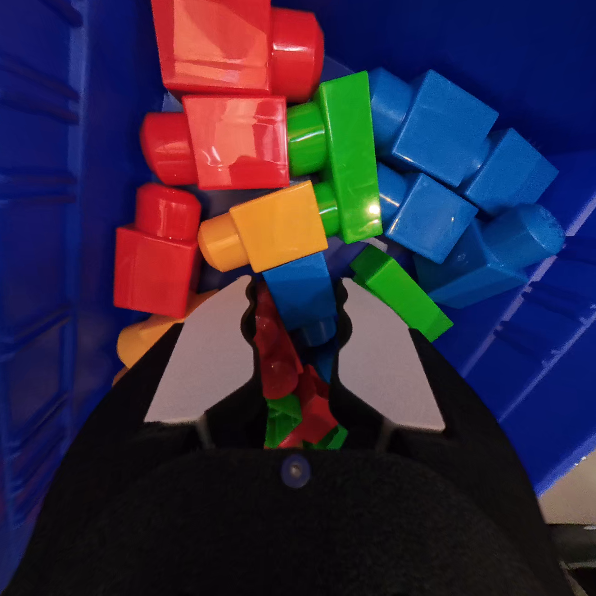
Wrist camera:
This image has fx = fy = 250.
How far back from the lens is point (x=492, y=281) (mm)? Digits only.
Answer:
122
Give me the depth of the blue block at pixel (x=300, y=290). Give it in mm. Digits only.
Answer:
129
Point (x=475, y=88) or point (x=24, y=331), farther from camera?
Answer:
point (x=475, y=88)
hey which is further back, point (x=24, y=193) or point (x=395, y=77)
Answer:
point (x=395, y=77)
